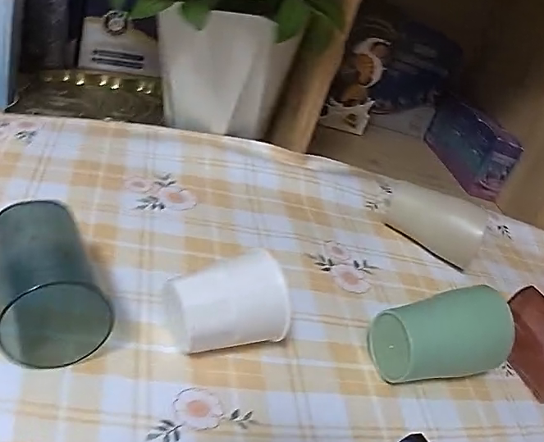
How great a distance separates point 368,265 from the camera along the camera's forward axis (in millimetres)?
476

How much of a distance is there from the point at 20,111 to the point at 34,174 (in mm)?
199

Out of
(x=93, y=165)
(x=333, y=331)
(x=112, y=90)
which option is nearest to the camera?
(x=333, y=331)

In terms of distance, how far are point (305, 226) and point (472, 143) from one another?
1.500ft

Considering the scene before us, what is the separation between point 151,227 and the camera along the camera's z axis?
0.415m

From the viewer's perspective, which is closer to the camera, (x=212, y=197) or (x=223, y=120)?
(x=212, y=197)

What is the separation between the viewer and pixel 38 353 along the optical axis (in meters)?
0.259

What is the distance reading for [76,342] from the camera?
268 millimetres

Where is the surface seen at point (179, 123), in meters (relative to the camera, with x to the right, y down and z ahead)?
(-0.107, -0.117, 0.587)

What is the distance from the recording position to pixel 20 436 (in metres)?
0.228

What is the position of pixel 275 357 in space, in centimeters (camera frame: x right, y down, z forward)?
(0.3, 9.4, 34.0)

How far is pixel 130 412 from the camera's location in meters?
0.267

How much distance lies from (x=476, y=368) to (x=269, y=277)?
7.32 inches

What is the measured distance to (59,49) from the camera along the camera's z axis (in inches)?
26.58

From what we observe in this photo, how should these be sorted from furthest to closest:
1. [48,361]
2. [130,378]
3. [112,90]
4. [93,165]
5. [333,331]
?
[112,90] → [93,165] → [333,331] → [130,378] → [48,361]

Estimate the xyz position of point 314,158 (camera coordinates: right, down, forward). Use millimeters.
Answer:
(52, -75, 601)

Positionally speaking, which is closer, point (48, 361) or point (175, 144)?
point (48, 361)

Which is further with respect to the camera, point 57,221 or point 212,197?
point 212,197

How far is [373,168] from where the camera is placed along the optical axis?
2.434 feet

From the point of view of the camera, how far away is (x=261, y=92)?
55.6 centimetres

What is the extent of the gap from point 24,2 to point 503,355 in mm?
708

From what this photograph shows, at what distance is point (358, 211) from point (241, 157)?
141 mm

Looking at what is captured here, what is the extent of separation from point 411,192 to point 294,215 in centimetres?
13.1
